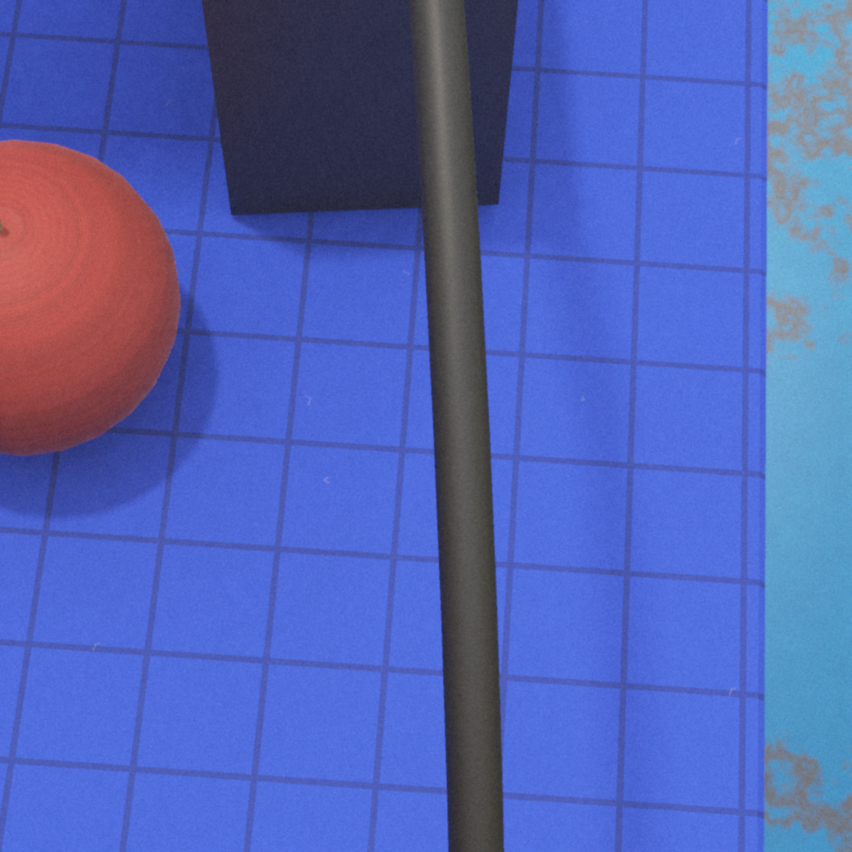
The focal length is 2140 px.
What's the camera depth reading for point x=655, y=497 in centimeters?
57.6

How far off is point x=443, y=788 from whoever took this picture in centimeters?
54.3

Point x=816, y=198 — depth in centimeters?
142.6

